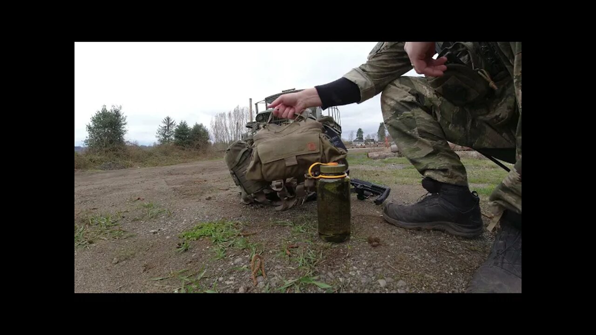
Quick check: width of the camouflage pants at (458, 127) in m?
0.440 metres

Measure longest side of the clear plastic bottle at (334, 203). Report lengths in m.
0.205 metres

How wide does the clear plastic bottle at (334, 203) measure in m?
0.087 metres

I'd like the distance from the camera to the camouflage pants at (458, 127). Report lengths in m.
0.935 metres

